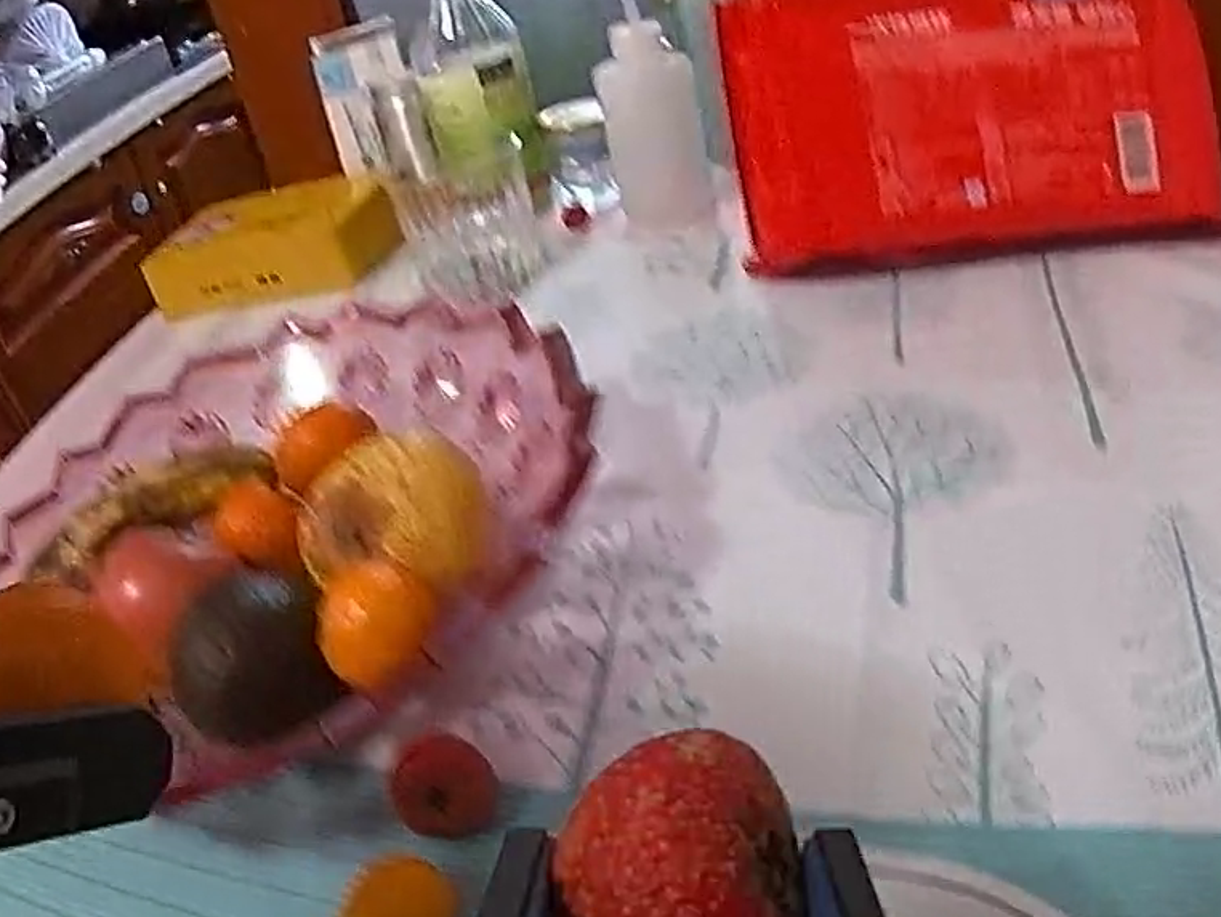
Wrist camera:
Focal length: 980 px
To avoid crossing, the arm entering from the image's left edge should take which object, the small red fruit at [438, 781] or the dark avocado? the dark avocado
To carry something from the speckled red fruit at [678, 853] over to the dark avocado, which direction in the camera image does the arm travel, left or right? left
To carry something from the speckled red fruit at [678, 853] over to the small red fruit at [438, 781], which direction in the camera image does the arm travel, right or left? left
